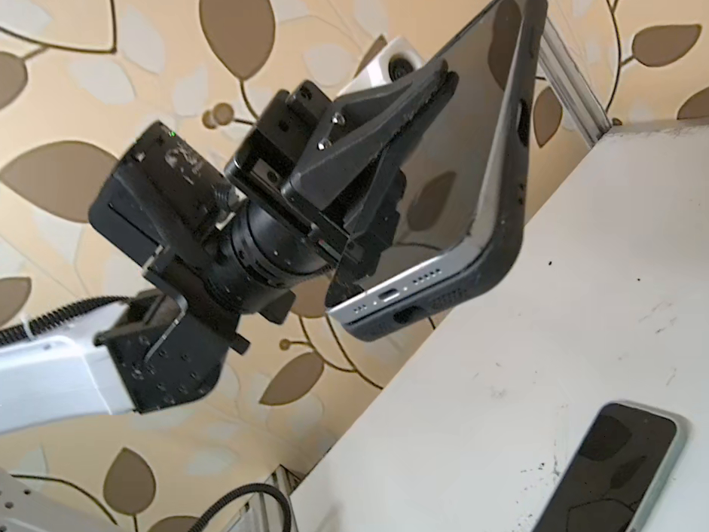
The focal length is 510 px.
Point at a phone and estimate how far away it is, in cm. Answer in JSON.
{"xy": [622, 462], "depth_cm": 40.4}
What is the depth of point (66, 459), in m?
0.703
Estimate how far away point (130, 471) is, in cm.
73.4
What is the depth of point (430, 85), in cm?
21.2
